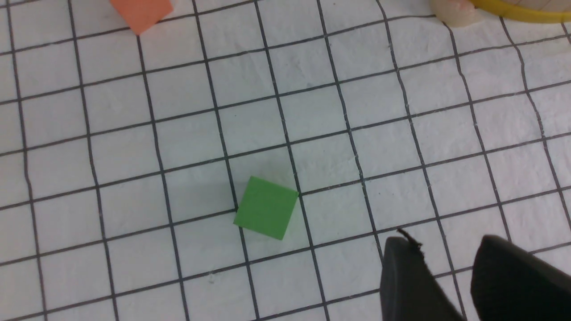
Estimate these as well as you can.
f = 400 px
deeper object, the spot at (130, 44) vs the spot at (518, 257): the spot at (130, 44)
the white cloth at (401, 134) distance from the spot at (518, 257): 0.224 meters
distance between the spot at (457, 94) and the spot at (418, 151): 0.058 meters
estimated depth of the spot at (457, 94): 0.324 meters
lens-to-spot at (84, 77) distance: 0.319 meters
lens-to-white cloth at (401, 134) distance: 0.316 meters
depth of the spot at (362, 212): 0.304 meters
the spot at (418, 151) distance to camera: 0.314 meters
